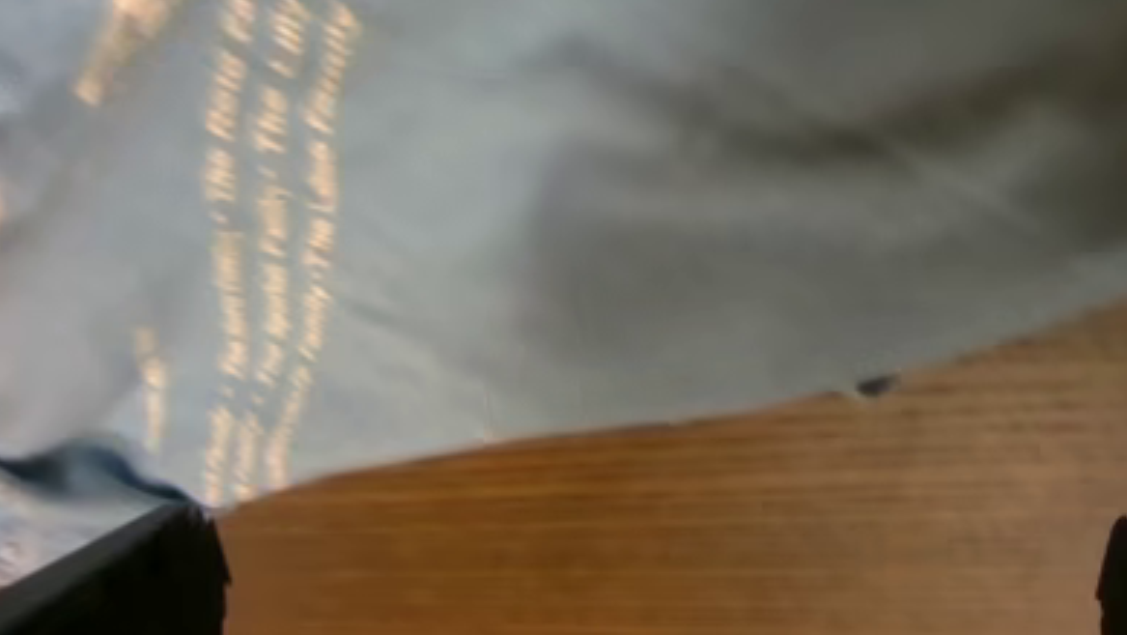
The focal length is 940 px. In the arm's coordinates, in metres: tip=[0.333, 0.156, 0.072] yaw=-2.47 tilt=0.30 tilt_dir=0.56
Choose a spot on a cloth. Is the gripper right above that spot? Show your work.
Cloth: at (415, 73)
Going straight down, the gripper lands at: (795, 255)
Error right in the image ≈ -0.069 m
Error up in the image ≈ 0.028 m
Image right, in the arm's axes = (cos(yaw), sin(yaw)) = (cos(-2.47), sin(-2.47)) = (-0.783, -0.622)
Image up, in the arm's axes = (-sin(yaw), cos(yaw)) = (0.622, -0.783)
Move = error right · image right + error up · image up = -0.069 · (-0.783, -0.622) + 0.028 · (0.622, -0.783) = (0.071, 0.021) m
New position = tip + move = (0.333, 0.156) + (0.071, 0.021) = (0.404, 0.177) m
Length of the move = √(0.071² + 0.021²) = 0.074 m
Lined up (within 0.02 m)? 0.074 ≥ 0.02, so no
